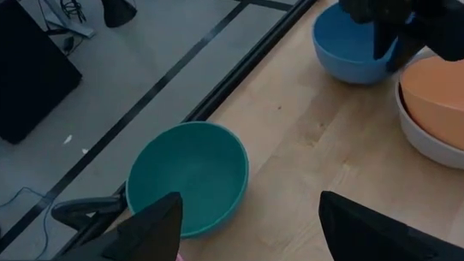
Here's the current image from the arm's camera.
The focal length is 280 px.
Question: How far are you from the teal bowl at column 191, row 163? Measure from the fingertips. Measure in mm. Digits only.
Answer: 306

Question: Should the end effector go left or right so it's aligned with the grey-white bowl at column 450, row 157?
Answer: right

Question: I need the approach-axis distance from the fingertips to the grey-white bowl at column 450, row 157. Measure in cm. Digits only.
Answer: 18.0

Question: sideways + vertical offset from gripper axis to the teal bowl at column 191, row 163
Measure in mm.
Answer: 67 to the left; 92 down

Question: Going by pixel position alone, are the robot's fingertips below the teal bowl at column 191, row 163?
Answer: yes

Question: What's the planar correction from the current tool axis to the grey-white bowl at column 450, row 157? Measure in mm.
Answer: 227 to the right; 45 down

